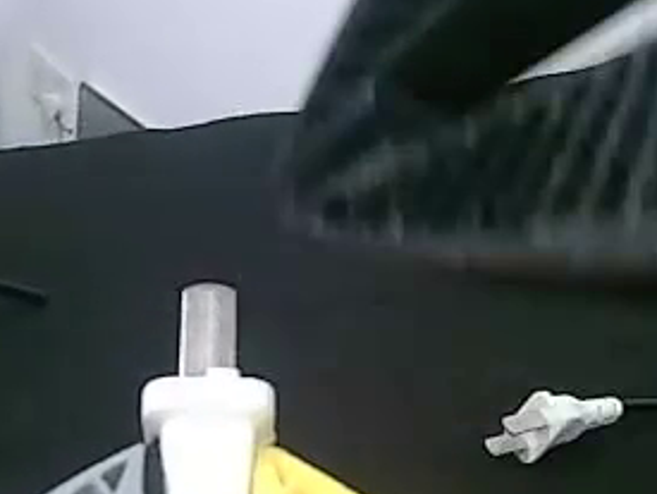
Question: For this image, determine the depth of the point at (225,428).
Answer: 12.5 cm

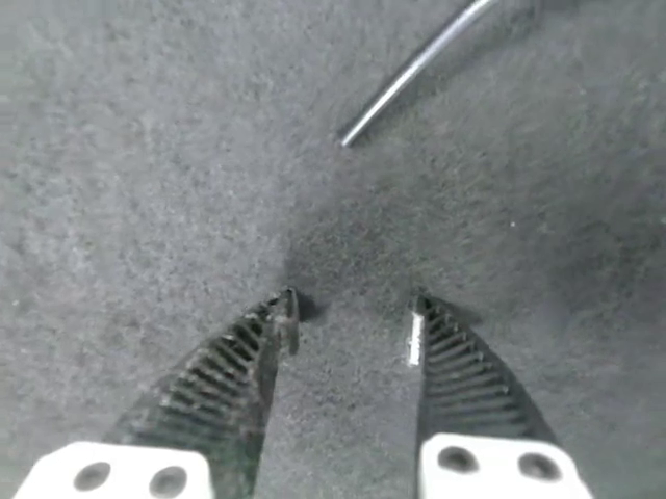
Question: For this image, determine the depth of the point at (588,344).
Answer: 12.6 cm

